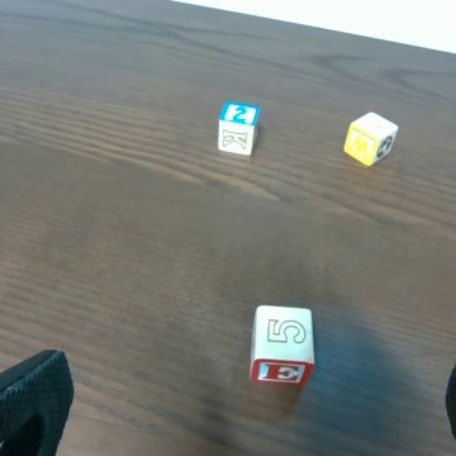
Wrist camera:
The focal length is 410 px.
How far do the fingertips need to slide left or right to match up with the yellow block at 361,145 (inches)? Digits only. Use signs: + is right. 3.5
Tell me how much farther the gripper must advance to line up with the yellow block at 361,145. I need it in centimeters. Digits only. 27.5
